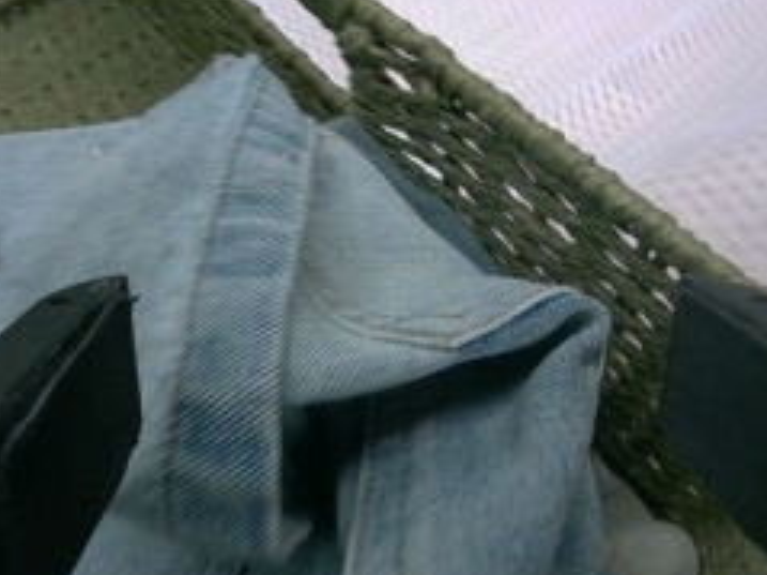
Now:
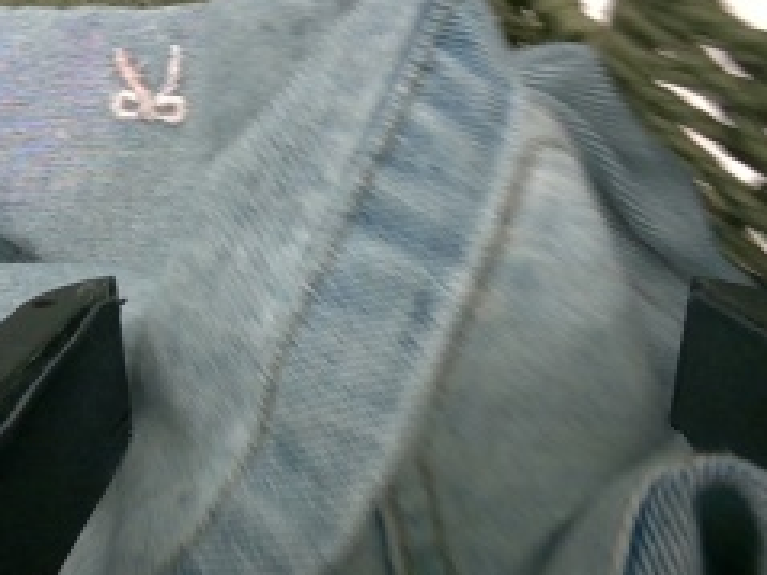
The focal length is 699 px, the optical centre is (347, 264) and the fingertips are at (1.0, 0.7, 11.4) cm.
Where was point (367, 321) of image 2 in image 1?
[247, 252]
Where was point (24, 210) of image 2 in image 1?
[37, 244]
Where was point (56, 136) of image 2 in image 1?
[58, 199]
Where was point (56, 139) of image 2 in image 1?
[57, 201]
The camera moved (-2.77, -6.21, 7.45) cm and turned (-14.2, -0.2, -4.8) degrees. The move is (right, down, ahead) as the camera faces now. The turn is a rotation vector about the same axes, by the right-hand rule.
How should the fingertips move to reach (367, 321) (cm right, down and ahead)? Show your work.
In image 1: (247, 252)
Lens distortion: small
Without the rotation = (247, 252) rotated by (14.2, 0.2, 4.8) degrees = (255, 66)
Shift in y = 66 - 321 = -255 px
Pixels from centre = 66 - 264 = -198 px
Depth = (focal length × move down - pixels from centre × move ahead) / shift = (699 × (-6.21) - (-198) × 7.45) / (-255) = (-4340.79 - (-1475.1)) / (-255) = -2865.69 / (-255) = 11.2 cm
Right of the camera = (x - centre x) × depth / focal length = (367 - 347) × 11.2 / 699 = 0.3 cm
Down from the camera = (y - centre y) × depth / focal length = (321 - 264) × 11.2 / 699 = 0.9 cm
From the fingertips = (right, down, depth) - fingertips = (0.3, 0.9, 11.2) - (1.0, 0.7, 11.4) = (-0.7, 0.2, -0.2) cm
Between the fingers? yes
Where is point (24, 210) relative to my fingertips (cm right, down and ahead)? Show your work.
In image 1: (37, 244)
Lens distortion: small
Without the rotation = (37, 244) rotated by (14.2, 0.2, 4.8) degrees = (37, 39)
Shift in y = 39 - 210 = -171 px
Pixels from centre = 39 - 264 = -225 px
Depth = (focal length × move down - pixels from centre × move ahead) / shift = (699 × (-6.21) - (-225) × 7.45) / (-171) = (-4340.79 - (-1676.25)) / (-171) = -2664.54 / (-171) = 15.6 cm
Right of the camera = (x - centre x) × depth / focal length = (24 - 347) × 15.6 / 699 = -7.2 cm
Down from the camera = (y - centre y) × depth / focal length = (210 - 264) × 15.6 / 699 = -1.2 cm
From the fingertips = (right, down, depth) - fingertips = (-7.2, -1.2, 15.6) - (1.0, 0.7, 11.4) = (-8.2, -1.9, 4.2) cm
Between the fingers? no
